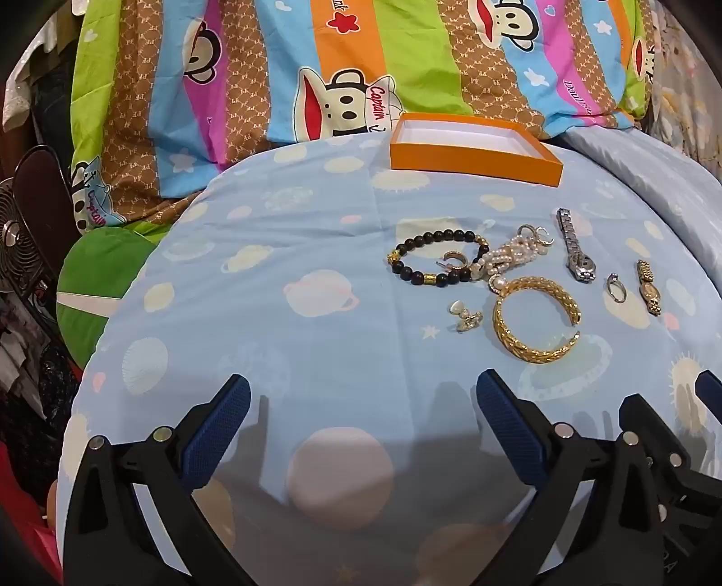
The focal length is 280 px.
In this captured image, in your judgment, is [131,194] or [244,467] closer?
[244,467]

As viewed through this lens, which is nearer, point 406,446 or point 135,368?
point 406,446

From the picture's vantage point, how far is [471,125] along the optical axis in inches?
15.22

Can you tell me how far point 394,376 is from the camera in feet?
0.437

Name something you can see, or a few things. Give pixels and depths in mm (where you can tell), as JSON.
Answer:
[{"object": "silver watch", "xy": [576, 248], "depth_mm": 173}, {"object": "silver ring", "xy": [616, 286]}, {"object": "pearl strand", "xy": [510, 257]}, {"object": "gold cuff bracelet", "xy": [535, 320]}, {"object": "striped cartoon-monkey quilt", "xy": [316, 81], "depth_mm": 396}, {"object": "open orange box", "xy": [474, 151], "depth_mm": 255}]

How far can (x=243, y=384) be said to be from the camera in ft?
0.348

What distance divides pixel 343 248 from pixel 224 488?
0.575 feet

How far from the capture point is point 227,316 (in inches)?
6.80

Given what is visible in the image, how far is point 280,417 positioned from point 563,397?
14.4 centimetres

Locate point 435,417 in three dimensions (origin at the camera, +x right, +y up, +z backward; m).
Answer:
(0.034, -0.057, -0.116)

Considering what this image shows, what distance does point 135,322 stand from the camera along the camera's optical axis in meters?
0.178

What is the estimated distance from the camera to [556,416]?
0.101 meters

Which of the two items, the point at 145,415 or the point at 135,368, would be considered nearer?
the point at 145,415

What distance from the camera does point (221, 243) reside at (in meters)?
0.235

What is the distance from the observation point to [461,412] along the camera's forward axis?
115 mm

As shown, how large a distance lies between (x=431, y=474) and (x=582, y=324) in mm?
127

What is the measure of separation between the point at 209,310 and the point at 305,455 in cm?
12.4

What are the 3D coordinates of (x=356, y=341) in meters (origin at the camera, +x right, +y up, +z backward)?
(-0.002, -0.026, -0.150)
